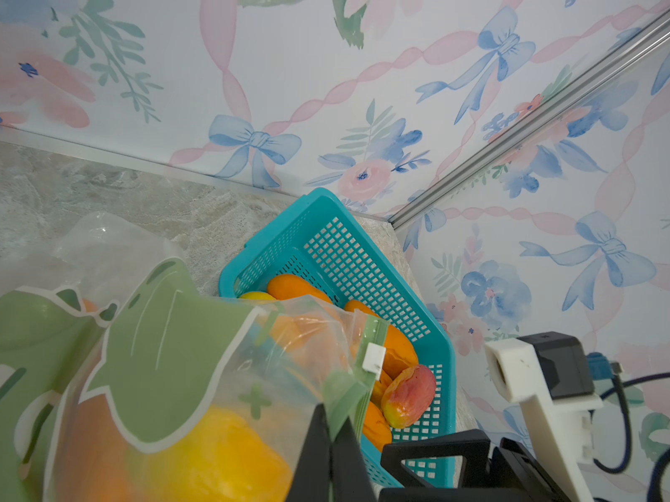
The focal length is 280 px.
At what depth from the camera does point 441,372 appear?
0.459 metres

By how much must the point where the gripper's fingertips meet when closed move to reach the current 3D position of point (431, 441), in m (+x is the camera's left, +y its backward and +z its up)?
(-0.074, -0.116, -0.083)

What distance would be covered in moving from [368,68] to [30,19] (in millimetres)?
348

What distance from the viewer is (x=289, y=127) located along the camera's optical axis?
1.428ft

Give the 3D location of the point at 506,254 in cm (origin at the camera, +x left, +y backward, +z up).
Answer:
(-40.2, -66.4, -0.8)

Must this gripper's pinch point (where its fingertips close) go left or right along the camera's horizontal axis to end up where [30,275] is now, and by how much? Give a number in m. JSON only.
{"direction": "left", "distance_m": 0.266}

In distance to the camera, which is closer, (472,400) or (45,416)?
(45,416)

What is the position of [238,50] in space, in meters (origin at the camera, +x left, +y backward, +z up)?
(0.109, -0.317, 0.211)

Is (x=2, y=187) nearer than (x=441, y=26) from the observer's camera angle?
Yes

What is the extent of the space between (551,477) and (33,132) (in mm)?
547

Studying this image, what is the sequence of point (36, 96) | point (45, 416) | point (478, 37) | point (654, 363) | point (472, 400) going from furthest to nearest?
1. point (472, 400)
2. point (654, 363)
3. point (478, 37)
4. point (36, 96)
5. point (45, 416)

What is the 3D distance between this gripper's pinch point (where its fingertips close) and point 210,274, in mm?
307

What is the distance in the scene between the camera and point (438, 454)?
0.680ft

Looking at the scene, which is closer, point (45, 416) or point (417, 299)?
point (45, 416)

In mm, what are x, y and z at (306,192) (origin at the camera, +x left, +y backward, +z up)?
(61, -593, 115)

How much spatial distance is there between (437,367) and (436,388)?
2.35 inches

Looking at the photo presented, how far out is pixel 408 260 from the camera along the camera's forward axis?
2.724ft

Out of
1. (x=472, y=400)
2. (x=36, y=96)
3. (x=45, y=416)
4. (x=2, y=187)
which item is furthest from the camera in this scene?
(x=472, y=400)

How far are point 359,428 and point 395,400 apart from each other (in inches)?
12.03

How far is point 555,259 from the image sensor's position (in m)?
0.603

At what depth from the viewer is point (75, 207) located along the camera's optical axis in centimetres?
28.9

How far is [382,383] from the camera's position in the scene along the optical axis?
41.0 cm

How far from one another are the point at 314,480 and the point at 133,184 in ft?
1.286

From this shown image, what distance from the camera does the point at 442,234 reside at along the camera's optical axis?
76.6 centimetres

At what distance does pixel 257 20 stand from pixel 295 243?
281 mm

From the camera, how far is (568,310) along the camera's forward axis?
0.585 meters

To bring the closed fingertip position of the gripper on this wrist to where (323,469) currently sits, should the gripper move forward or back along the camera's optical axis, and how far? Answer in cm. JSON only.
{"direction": "back", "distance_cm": 2.9}
